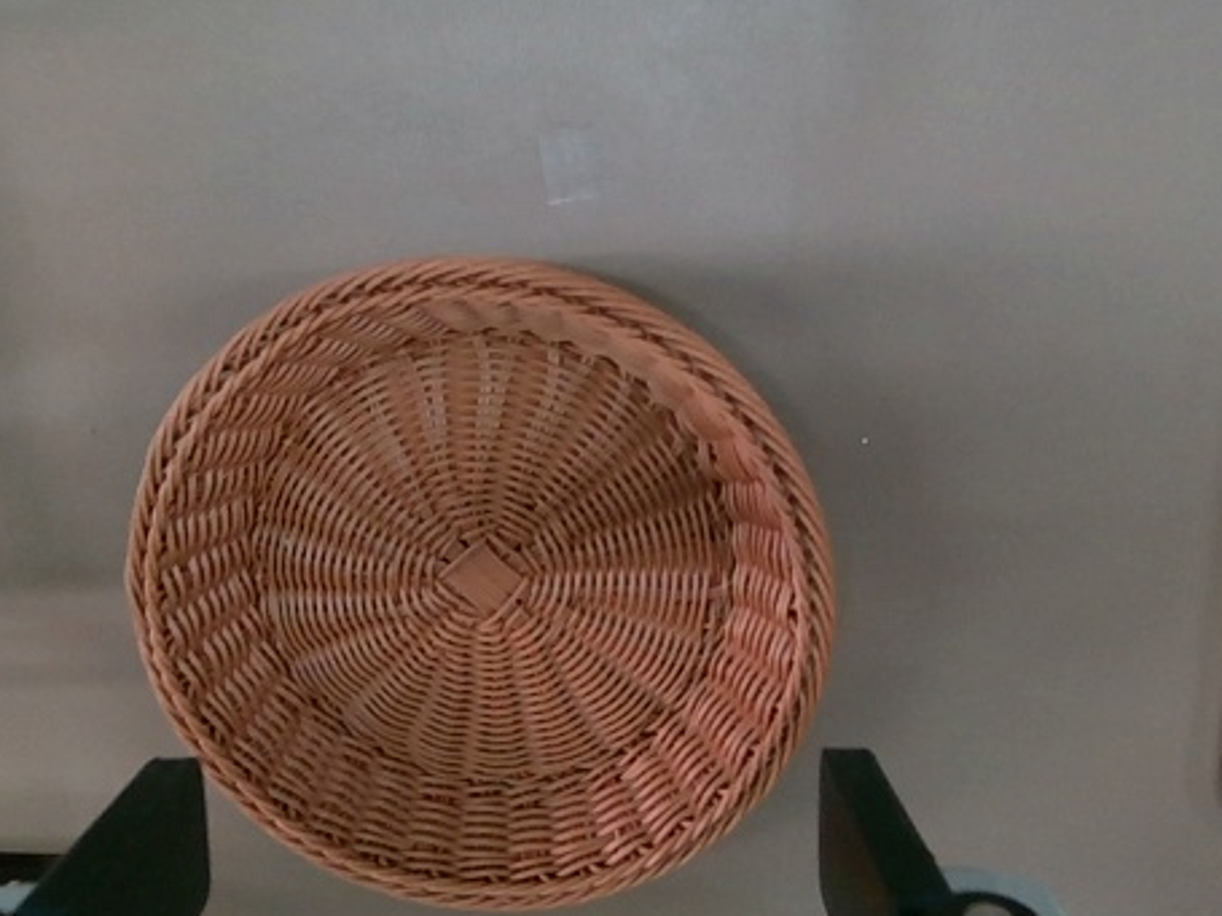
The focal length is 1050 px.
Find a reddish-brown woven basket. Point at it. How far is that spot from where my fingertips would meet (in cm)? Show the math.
Where the fingertips would meet: at (505, 719), depth ~ 16.3 cm
Reddish-brown woven basket: at (482, 557), depth ~ 48.1 cm
Ahead = object depth - fingertip depth = 48.1 - 16.3 = 31.8 cm
Right of the fingertips ~ -3.4 cm
Down from the fingertips ~ 2.7 cm
Straight-line distance = sqrt(ahead**2 + right**2 + down**2) = sqrt(31.8**2 + (-3.4)**2 + 2.7**2) = 32.1 cm
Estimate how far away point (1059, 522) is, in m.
0.470
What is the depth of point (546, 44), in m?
0.435
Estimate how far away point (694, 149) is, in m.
0.442
